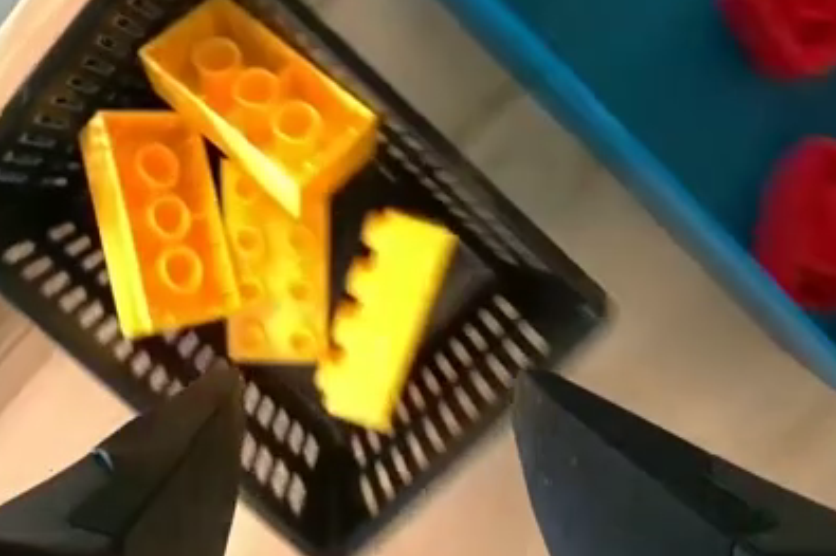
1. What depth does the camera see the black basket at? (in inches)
8.9 inches
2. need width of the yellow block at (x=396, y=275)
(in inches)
1.0 inches
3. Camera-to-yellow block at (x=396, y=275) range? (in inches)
8.0 inches
